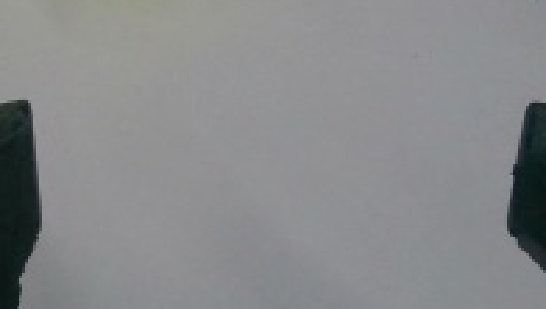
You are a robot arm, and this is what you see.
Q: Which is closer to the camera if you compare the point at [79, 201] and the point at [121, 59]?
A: The point at [79, 201], it seems.
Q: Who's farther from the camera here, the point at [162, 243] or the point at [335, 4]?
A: It's the point at [335, 4].
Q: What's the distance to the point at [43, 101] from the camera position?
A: 19.3 cm from the camera.
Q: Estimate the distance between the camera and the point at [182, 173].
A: Roughly 19.5 cm from the viewpoint.
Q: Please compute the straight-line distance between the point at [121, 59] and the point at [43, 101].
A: The distance is about 3.8 cm.
